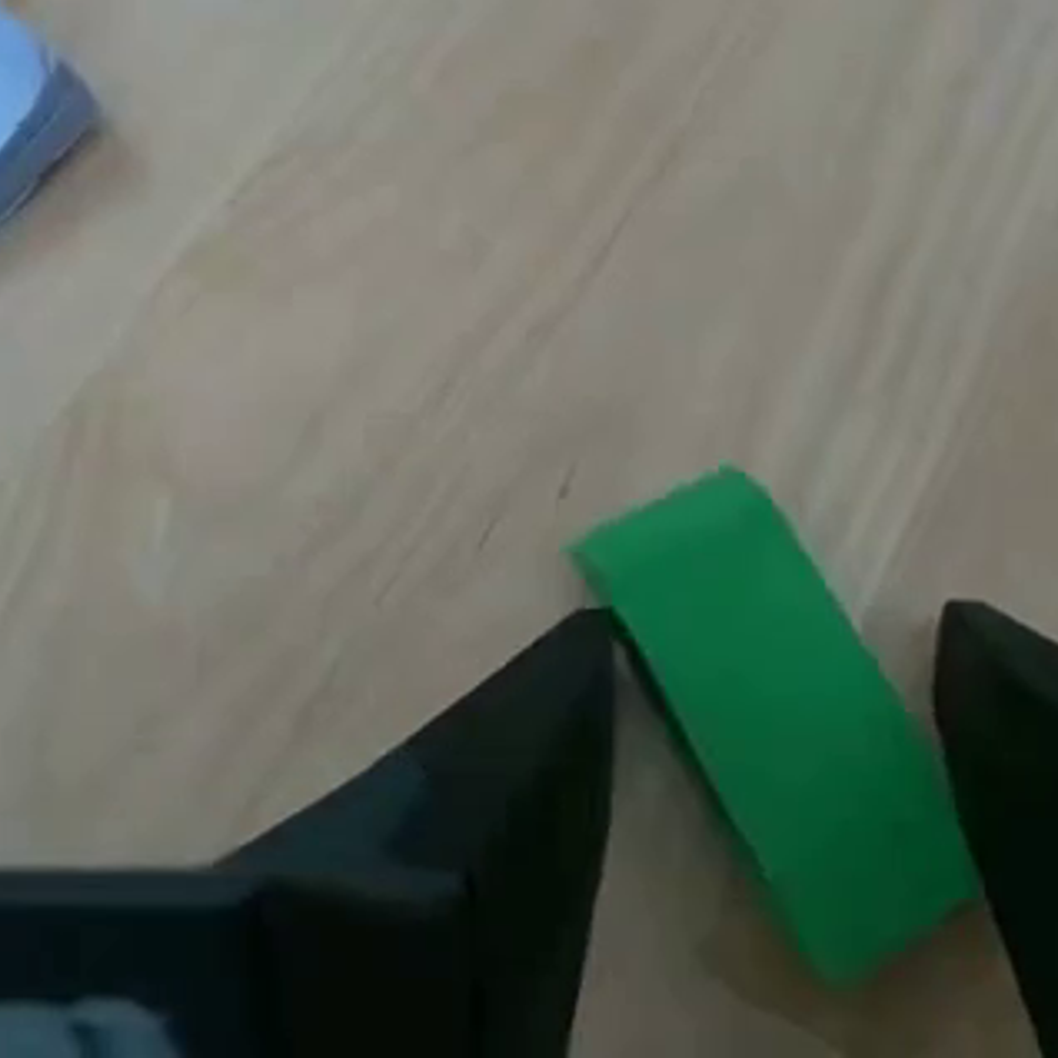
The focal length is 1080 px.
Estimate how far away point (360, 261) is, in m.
0.13
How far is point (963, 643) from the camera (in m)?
0.10
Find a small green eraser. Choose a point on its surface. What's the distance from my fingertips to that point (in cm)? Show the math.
Where the fingertips would meet: pixel (772, 646), depth ≈ 10.9 cm
Small green eraser: pixel (780, 723), depth ≈ 10.4 cm
Ahead = object depth - fingertip depth = 10.4 - 10.9 = -0.5 cm
Right of the fingertips ≈ 0.0 cm
Down from the fingertips ≈ 0.7 cm
Straight-line distance = sqrt(ahead^2 + right^2 + down^2) = sqrt((-0.5)^2 + 0.0^2 + 0.7^2) = 0.9 cm
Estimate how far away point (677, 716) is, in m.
0.10
